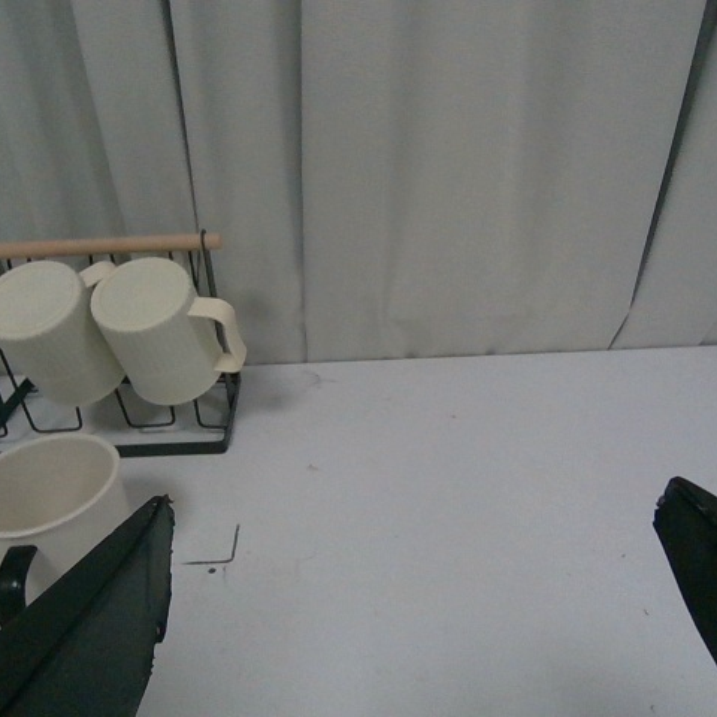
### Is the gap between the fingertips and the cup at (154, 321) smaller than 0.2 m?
Nope.

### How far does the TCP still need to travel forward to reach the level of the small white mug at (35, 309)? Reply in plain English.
The approach-axis offset between the TCP and the small white mug at (35, 309) is 308 mm.

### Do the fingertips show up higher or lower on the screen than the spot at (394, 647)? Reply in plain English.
In the image, the fingertips appear higher than the spot at (394, 647).

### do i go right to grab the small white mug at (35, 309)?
Nope.

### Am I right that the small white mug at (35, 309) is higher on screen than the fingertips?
Yep.

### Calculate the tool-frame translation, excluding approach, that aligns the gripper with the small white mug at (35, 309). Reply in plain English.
To line the gripper up with the small white mug at (35, 309) in its own frame, it should move 228 mm left and 107 mm down.

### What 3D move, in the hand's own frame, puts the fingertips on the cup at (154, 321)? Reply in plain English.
Using the gripper's own axes, the move from the fingertips to the cup at (154, 321) is 141 mm left, 112 mm down and 299 mm forward.

